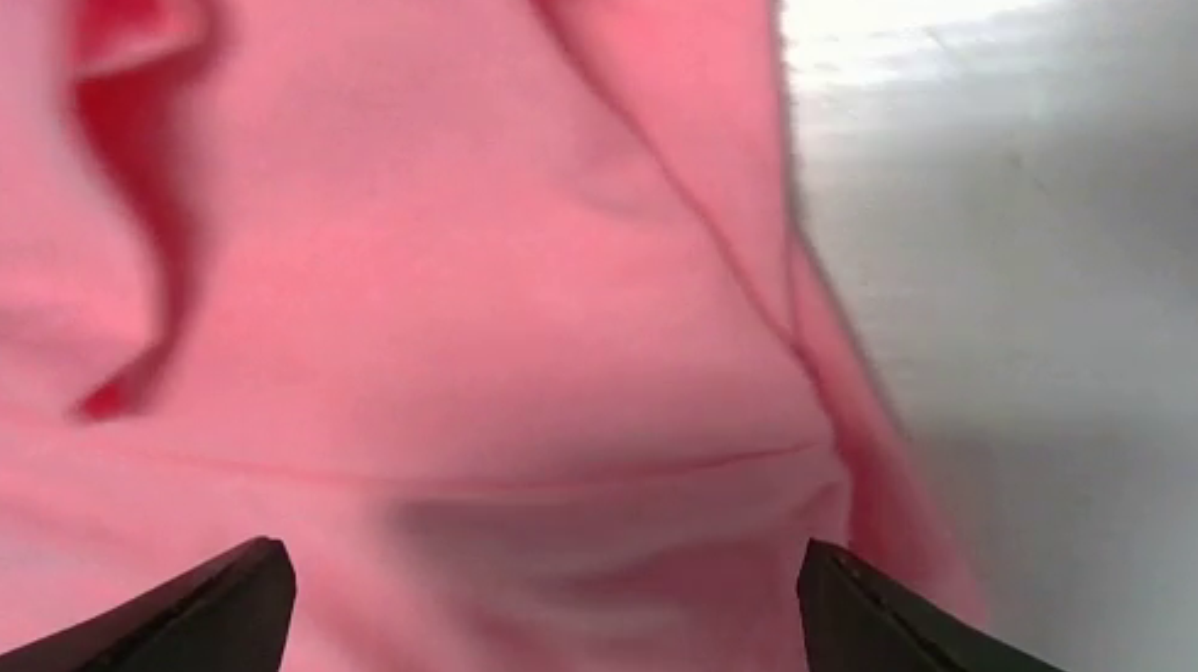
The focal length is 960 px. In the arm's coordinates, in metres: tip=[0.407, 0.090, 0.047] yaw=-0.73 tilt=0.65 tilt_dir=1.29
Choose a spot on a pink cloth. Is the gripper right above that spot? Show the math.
Pink cloth: at (321, 204)
Where the gripper would land: (606, 495)
Error right in the picture ~ -0.056 m
Error up in the picture ~ 0.052 m
Picture right, in the arm's axes = (cos(yaw), sin(yaw)) = (cos(-0.73), sin(-0.73)) = (0.745, -0.667)
Picture up, in the arm's axes = (-sin(yaw), cos(yaw)) = (0.667, 0.745)
Move = error right * picture right + error up * picture up = -0.056 * (0.745, -0.667) + 0.052 * (0.667, 0.745) = (-0.007, 0.076) m
Target = tip + move = (0.407, 0.090) + (-0.007, 0.076) = (0.400, 0.166) m
Distance to move = sqrt((-0.007)**2 + 0.076**2) = 0.076 m
Lined up (within 0.02 m)? 0.076 >= 0.02, so no
